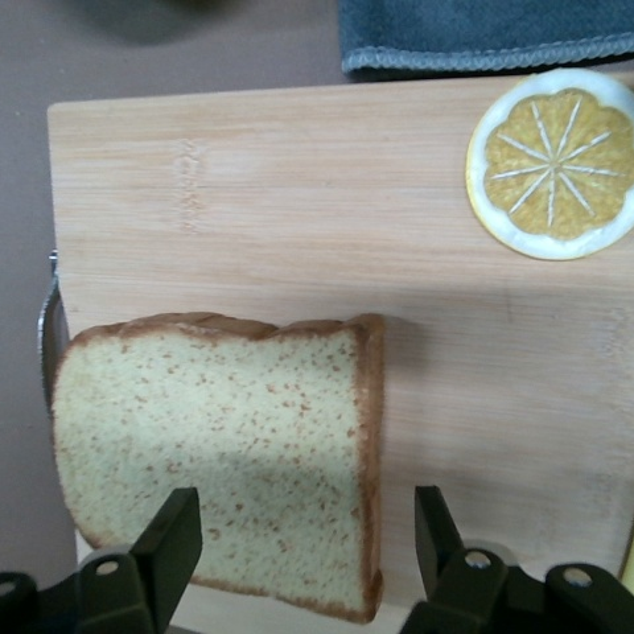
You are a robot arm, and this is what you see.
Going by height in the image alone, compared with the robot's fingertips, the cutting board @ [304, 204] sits higher.
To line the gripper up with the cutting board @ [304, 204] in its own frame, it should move 3 millimetres to the left and 99 millimetres up.
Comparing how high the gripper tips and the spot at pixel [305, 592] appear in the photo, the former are higher.
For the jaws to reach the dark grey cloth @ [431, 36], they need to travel 42 millimetres to the right, 155 millimetres up and 30 millimetres forward.
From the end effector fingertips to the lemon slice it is 138 millimetres.
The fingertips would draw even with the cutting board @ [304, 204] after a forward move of 39 millimetres.
